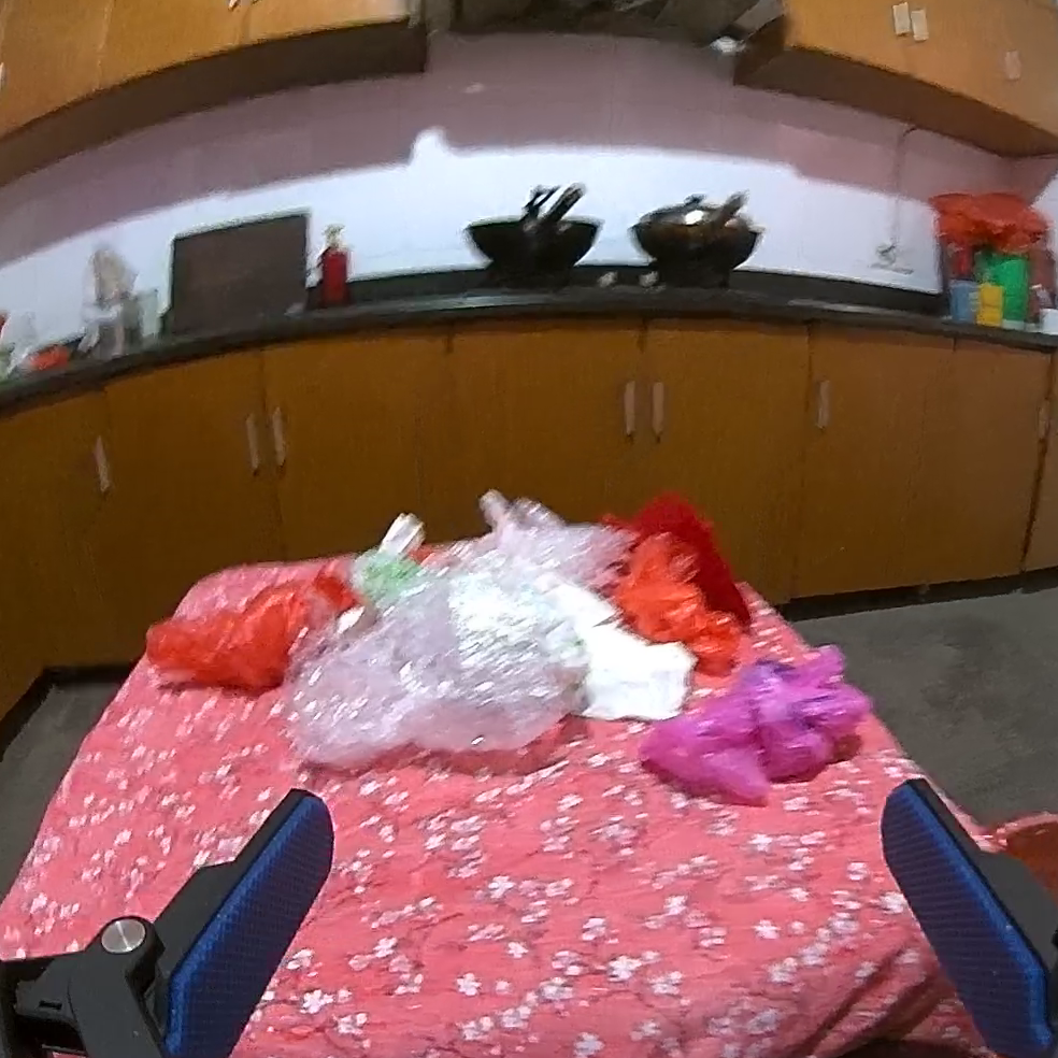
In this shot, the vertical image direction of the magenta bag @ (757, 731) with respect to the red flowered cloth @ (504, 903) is up.
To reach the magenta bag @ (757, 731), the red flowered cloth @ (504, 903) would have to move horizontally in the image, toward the right.
